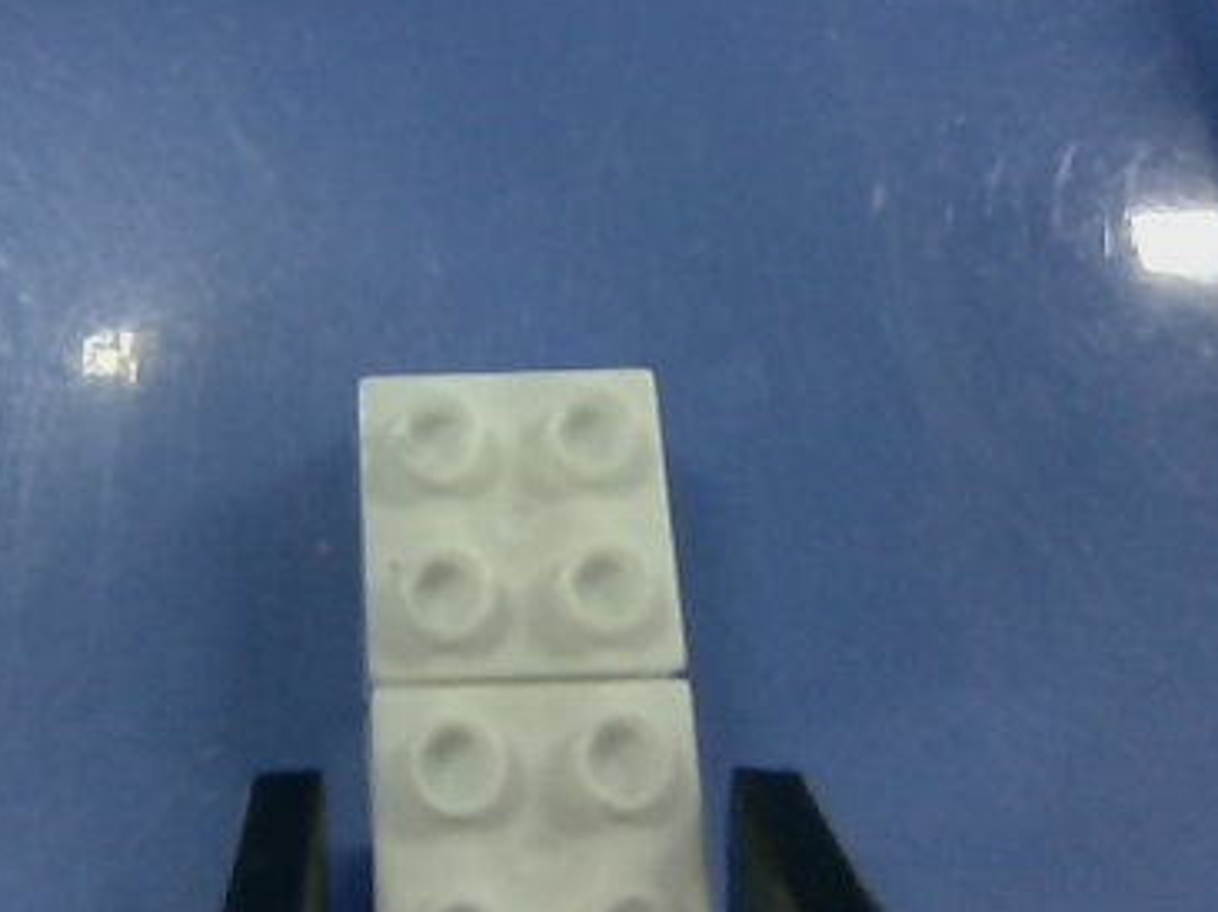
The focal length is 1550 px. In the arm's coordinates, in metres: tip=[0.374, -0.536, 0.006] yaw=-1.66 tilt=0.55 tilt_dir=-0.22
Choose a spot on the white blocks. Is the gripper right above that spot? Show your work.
White blocks: at (524, 607)
Spot straight below the gripper: (526, 863)
Offset right in the image ≈ -0.002 m
Offset up in the image ≈ 0.022 m
Image right, in the arm's axes = (cos(yaw), sin(yaw)) = (cos(-1.66), sin(-1.66)) = (-0.089, -0.996)
Image up, in the arm's axes = (-sin(yaw), cos(yaw)) = (0.996, -0.089)
Move = offset right × image right + offset up × image up = -0.002 × (-0.089, -0.996) + 0.022 × (0.996, -0.089) = (0.022, 0.000) m
New position = tip + move = (0.374, -0.536) + (0.022, 0.000) = (0.396, -0.536) m
Distance to move = √(0.022² + 0.000²) = 0.022 m
Lined up (within 0.02 m)? 0.022 ≥ 0.02, so no
